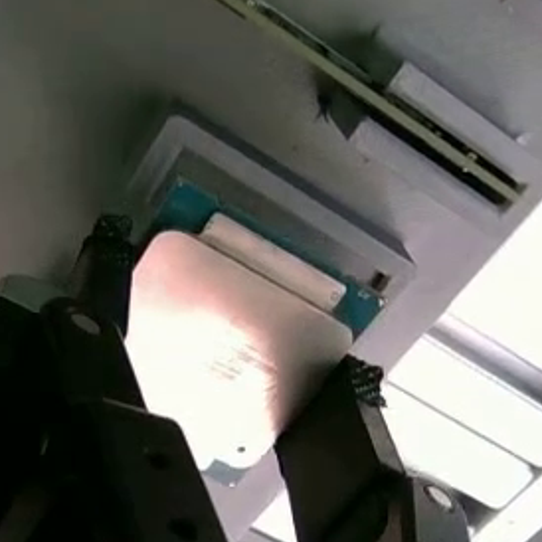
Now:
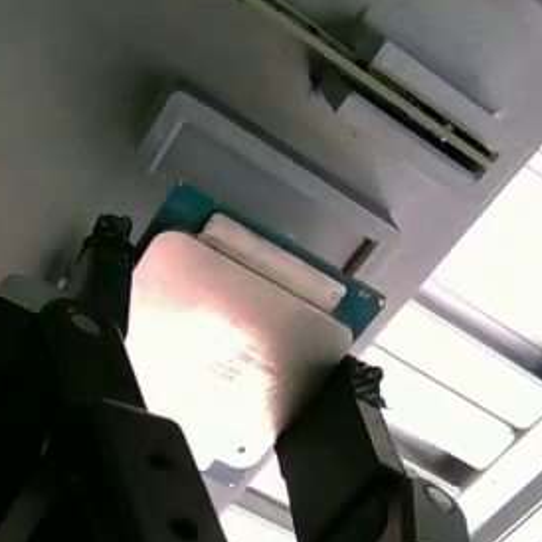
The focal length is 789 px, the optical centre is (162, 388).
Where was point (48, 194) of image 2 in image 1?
[35, 224]
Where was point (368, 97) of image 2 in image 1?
[383, 123]
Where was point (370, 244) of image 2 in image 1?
[384, 278]
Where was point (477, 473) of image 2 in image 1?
[493, 512]
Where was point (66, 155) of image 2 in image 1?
[54, 182]
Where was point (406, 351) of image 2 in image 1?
[419, 386]
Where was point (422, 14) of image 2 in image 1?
[440, 32]
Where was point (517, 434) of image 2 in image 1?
[535, 472]
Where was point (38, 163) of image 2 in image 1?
[24, 191]
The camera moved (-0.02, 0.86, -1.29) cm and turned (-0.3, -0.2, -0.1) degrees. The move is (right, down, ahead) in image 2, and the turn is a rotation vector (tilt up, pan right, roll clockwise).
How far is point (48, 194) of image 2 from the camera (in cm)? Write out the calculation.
Match in image 1: (35, 224)
Lens distortion: small
Without the rotation = (35, 224) rotated by (0.3, 0.2, 0.1) degrees = (38, 220)
Shift in y = 220 - 194 = 26 px
Pixels from centre = 220 - 388 = -168 px
Depth = (focal length * move down - pixels from centre * move ahead) / shift = (789 * 0.86 - (-168) * (-1.29)) / 26 = (678.54 - 216.72) / 26 = 461.82 / 26 = 17.8 cm
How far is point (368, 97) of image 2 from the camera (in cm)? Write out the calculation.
Match in image 1: (383, 123)
Lens distortion: small
Without the rotation = (383, 123) rotated by (0.3, 0.2, 0.1) degrees = (387, 119)
Shift in y = 119 - 97 = 22 px
Pixels from centre = 119 - 388 = -269 px
Depth = (focal length * move down - pixels from centre * move ahead) / shift = (789 * 0.86 - (-269) * (-1.29)) / 22 = (678.54 - 347.01) / 22 = 331.53 / 22 = 15.1 cm
